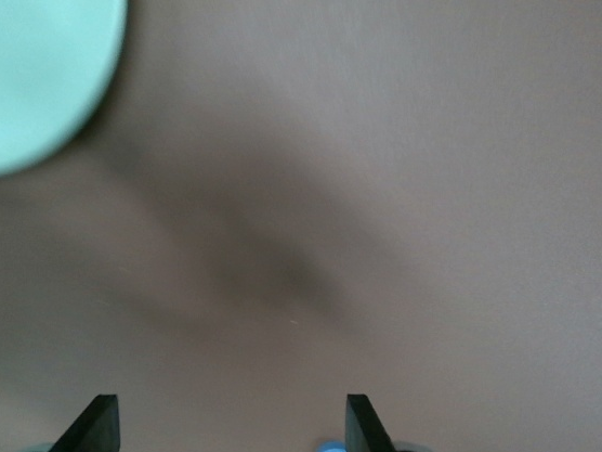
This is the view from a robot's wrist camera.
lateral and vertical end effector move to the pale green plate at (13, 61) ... left: 12 centimetres and up: 16 centimetres
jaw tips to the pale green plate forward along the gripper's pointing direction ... 7 centimetres
